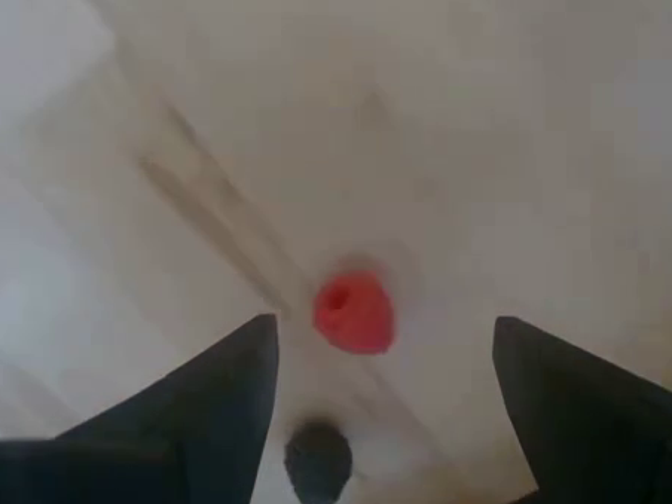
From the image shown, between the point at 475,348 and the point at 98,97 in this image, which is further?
the point at 475,348

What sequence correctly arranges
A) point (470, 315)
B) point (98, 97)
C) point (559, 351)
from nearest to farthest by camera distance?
1. point (559, 351)
2. point (98, 97)
3. point (470, 315)

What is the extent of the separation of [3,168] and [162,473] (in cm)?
11.6

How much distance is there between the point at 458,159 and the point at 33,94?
110 mm

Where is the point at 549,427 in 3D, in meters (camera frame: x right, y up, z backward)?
(0.037, -0.030, -0.081)

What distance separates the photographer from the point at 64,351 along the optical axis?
148mm

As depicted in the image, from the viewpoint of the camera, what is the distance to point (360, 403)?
15.6 centimetres

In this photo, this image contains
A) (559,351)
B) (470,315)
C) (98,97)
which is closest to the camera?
(559,351)

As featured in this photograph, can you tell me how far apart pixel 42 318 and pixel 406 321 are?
0.108 meters

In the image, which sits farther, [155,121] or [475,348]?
[475,348]

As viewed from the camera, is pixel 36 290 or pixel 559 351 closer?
pixel 559 351

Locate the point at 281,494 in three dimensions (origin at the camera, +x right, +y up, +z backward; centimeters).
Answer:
(-1.9, -8.5, -16.9)

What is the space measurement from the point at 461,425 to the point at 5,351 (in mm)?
145

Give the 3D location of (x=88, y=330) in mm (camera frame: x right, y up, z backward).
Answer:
(-74, -24, -146)

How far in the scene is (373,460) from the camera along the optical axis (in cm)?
16.4

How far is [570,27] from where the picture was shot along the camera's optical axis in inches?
4.62

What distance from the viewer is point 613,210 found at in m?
0.134

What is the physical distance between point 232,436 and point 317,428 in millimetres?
99

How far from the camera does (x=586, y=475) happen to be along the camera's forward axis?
7.0 cm

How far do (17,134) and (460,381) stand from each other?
5.67 inches

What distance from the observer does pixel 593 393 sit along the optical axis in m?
0.068

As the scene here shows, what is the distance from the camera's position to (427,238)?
0.137m

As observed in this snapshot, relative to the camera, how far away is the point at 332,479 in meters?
0.149
